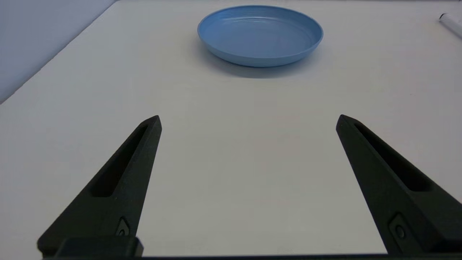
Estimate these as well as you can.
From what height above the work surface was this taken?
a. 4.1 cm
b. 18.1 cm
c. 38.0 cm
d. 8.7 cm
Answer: b
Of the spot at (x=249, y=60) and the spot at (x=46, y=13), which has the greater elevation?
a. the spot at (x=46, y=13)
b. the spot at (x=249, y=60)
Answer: a
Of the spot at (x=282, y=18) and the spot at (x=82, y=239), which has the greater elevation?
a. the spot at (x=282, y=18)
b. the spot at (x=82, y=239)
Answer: b
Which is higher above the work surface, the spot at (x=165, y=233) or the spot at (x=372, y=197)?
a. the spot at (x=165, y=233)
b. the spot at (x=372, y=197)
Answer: b
